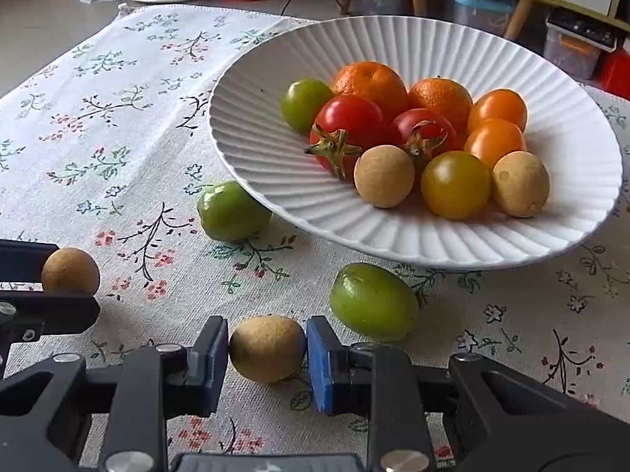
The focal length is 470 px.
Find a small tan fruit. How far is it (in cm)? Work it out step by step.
Location: (382, 173)
Edge pixels: (363, 198), (405, 152)
Span in pixels = √((405 - 363)² + (198 - 152)²) = 62 px
True span ≈ 2.6 cm
Depth = focal length · true span / span in pixels = 470 · 2.6 / 62 = 19.7 cm
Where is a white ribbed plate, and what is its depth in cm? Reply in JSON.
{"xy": [570, 136], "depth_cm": 20.1}
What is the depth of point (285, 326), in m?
0.138
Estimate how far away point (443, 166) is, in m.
0.175
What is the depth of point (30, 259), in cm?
17.6
